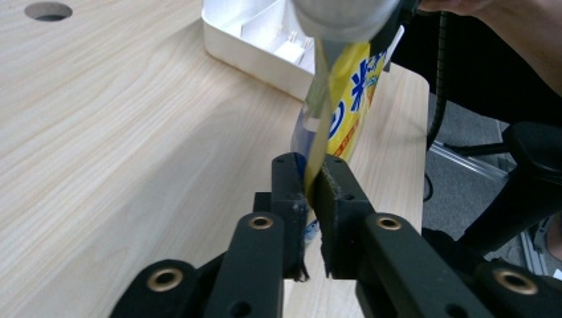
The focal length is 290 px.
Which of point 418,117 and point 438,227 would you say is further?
point 438,227

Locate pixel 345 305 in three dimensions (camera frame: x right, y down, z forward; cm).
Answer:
(5.2, 11.9, 23.3)

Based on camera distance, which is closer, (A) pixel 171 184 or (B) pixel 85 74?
(A) pixel 171 184

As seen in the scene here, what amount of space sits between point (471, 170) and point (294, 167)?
1544 millimetres

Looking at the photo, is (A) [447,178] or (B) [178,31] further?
(A) [447,178]

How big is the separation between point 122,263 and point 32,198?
9.2 cm

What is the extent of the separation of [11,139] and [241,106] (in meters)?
0.22

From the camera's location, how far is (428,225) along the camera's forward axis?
1117 millimetres

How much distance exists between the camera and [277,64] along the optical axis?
0.34m

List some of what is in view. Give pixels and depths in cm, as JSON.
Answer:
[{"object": "pouch", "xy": [345, 86], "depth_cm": 11.2}]

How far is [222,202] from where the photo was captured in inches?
10.32

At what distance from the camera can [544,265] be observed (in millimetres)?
1147

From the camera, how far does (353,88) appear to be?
134 millimetres

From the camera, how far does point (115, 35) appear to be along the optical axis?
369 mm

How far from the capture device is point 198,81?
1.152 feet

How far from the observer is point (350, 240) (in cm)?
8.1

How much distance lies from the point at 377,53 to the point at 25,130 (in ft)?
0.99

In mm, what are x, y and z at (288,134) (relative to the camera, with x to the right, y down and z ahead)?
(8, -29, 333)
